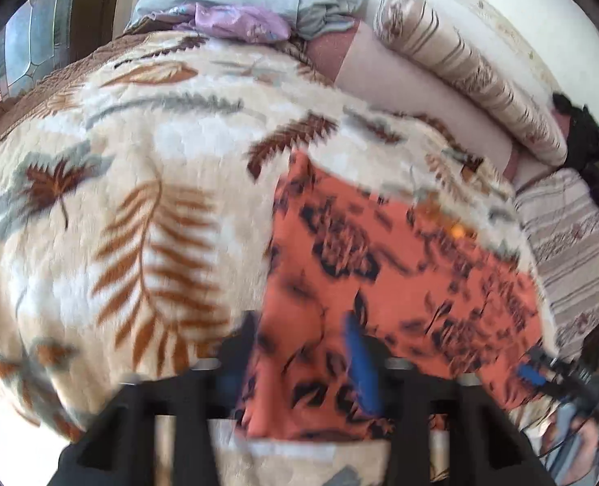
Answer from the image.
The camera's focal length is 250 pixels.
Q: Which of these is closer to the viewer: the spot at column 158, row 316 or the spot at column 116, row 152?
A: The spot at column 158, row 316.
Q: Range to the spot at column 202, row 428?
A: 4.6 cm.
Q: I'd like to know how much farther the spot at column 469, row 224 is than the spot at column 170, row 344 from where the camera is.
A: 25.6 cm.
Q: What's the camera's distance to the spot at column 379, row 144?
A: 39.0 cm.
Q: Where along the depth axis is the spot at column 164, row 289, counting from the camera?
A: 14.2 cm.
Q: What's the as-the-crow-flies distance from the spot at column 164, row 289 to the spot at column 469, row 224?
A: 47.2 cm.
